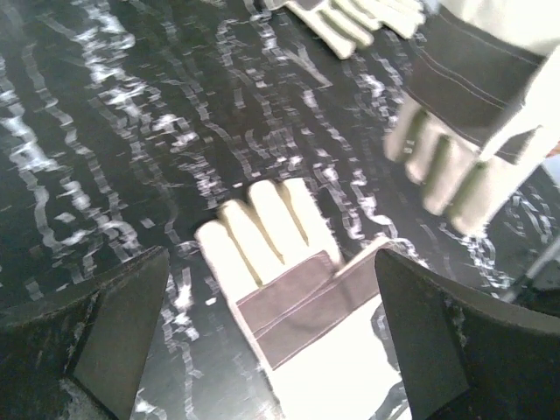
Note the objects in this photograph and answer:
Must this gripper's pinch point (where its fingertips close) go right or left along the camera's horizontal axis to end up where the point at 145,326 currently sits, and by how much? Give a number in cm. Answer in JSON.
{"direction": "left", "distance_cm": 4.6}

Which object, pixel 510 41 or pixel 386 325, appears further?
pixel 386 325

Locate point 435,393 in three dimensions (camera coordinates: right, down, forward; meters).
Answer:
(0.045, 0.050, 0.095)

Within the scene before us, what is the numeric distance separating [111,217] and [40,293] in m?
0.083

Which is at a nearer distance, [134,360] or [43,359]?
[43,359]

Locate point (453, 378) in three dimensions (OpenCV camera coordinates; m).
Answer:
(0.045, 0.041, 0.085)

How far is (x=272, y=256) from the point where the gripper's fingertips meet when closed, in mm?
204

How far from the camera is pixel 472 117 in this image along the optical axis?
0.799 ft

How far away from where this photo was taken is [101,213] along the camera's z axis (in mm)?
314

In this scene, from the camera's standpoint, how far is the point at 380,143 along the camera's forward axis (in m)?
0.476

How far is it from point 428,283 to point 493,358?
0.105 feet

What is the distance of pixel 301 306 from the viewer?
34.7 cm

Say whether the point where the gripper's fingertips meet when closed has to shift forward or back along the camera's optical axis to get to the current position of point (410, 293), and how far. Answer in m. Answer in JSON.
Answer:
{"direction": "back", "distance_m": 0.038}

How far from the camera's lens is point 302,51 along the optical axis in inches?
19.00

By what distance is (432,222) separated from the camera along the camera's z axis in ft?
1.516

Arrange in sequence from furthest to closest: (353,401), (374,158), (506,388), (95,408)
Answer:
(374,158), (353,401), (95,408), (506,388)

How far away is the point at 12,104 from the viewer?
0.318m

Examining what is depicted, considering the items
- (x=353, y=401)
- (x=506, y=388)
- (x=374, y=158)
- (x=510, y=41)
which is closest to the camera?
(x=506, y=388)

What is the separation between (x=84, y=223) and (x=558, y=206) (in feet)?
2.363

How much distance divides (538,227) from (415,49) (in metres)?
0.357

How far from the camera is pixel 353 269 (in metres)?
0.358

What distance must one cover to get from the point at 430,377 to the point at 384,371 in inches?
11.70

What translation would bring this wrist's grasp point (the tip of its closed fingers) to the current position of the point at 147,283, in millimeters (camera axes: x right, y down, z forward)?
(-46, 7, -23)

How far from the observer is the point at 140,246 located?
31.7 centimetres

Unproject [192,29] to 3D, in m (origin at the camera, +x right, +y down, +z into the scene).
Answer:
(-0.100, -0.230, 0.425)

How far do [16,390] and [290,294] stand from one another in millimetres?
294
